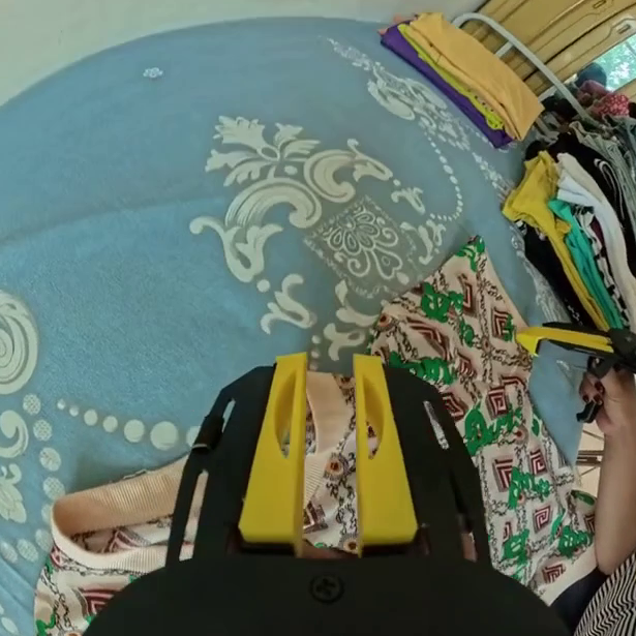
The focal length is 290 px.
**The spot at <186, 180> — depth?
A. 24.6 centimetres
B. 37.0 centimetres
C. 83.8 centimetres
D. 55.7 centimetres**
A.

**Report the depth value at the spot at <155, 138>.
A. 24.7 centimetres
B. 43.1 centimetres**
A.

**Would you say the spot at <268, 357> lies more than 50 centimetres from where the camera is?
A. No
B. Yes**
A.

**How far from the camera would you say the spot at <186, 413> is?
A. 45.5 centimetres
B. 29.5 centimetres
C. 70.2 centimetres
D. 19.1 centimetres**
D.

